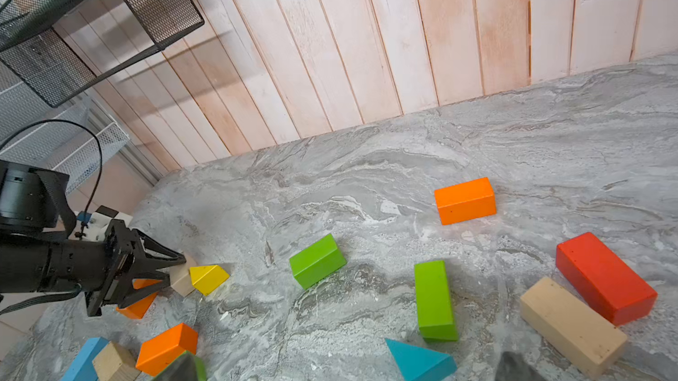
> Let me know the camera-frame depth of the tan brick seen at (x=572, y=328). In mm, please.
Depth: 215 mm.
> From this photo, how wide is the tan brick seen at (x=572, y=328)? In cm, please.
Maybe 3.8 cm.
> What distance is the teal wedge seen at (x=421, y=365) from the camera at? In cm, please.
Roughly 23.9 cm from the viewpoint.
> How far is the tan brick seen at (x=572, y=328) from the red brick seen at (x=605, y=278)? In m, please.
About 0.047 m apart.
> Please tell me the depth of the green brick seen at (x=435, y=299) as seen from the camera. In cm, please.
Close to 27.0 cm.
